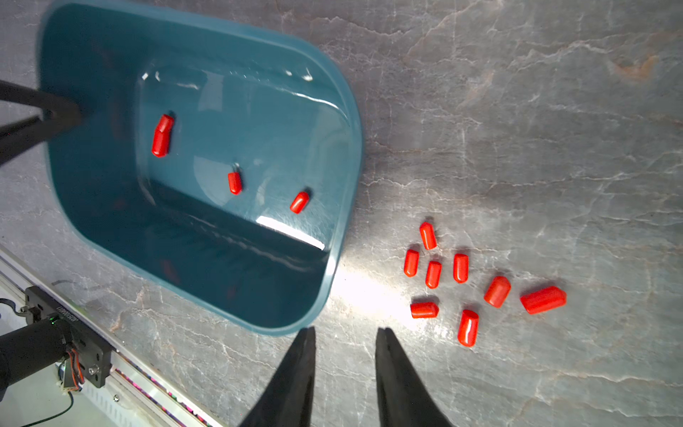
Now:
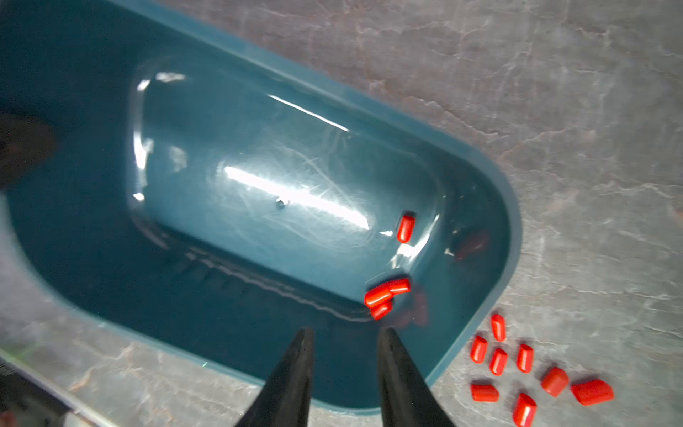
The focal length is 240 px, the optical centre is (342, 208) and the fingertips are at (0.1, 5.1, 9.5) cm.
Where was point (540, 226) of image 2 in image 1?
[459, 120]
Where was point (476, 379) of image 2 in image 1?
[417, 297]
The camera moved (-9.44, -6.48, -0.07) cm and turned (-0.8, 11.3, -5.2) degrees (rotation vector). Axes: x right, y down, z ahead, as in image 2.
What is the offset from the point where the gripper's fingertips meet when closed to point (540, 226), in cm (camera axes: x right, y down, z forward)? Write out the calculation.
In image 1: (459, 120)
Lens distortion: small
Corrected for the turn = (459, 120) rotated by (0.8, -11.3, 5.2) degrees = (412, 131)
Shift in x = 412 − 540 = -128 px
Pixels from centre = 412 − 342 = 70 px
Depth = (focal length × move right − pixels from centre × move ahead) ÷ shift = (240 × (-9.44) − 70 × (-0.07)) ÷ (-128) = (-2265.6 − (-4.9)) ÷ (-128) = -2260.7 ÷ (-128) = 17.7 cm
Right of the camera = (x − centre x) × depth ÷ focal length = (540 − 342) × 17.7 ÷ 240 = 14.6 cm
Down from the camera = (y − centre y) × depth ÷ focal length = (226 − 208) × 17.7 ÷ 240 = 1.3 cm
Offset = (right, down, depth) − fingertips = (14.6, 1.3, 17.7) − (0.1, 5.1, 9.5) = (14.5, -3.8, 8.2) cm
Between the fingers? no
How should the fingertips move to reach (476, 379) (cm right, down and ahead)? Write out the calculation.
In image 1: (417, 297)
Lens distortion: small
Corrected for the turn = (417, 297) rotated by (0.8, -11.3, 5.2) degrees = (360, 294)
Shift in x = 360 − 476 = -116 px
Pixels from centre = 360 − 342 = 18 px
Depth = (focal length × move right − pixels from centre × move ahead) ÷ shift = (240 × (-9.44) − 18 × (-0.07)) ÷ (-116) = (-2265.6 − (-1.26)) ÷ (-116) = -2264.34 ÷ (-116) = 19.5 cm
Right of the camera ≈ 10.8 cm
Down from the camera ≈ 12.9 cm
Offset = (right, down, depth) − fingertips = (10.8, 12.9, 19.5) − (0.1, 5.1, 9.5) = (10.7, 7.8, 10.0) cm
Between the fingers? no
